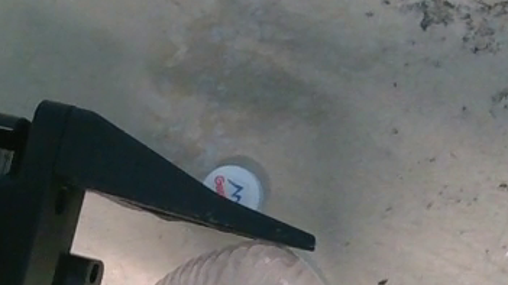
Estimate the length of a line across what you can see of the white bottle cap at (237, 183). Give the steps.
Actual span ≈ 2.9 cm
Opposite edges: (212, 172), (263, 194)
Apparent span = √((263 − 212)² + (194 − 172)²) = 56 px
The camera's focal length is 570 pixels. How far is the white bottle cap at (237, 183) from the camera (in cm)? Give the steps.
Distance from the camera = focal length × actual span / apparent span = 570 × 2.9 / 56 = 29.5 cm
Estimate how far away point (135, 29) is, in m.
0.322
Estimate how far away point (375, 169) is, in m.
0.298
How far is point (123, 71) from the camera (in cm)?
32.2
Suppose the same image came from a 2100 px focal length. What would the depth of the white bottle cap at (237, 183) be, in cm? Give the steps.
Distance from the camera = focal length × actual span / apparent span = 2100 × 2.9 / 56 = 108.8 cm
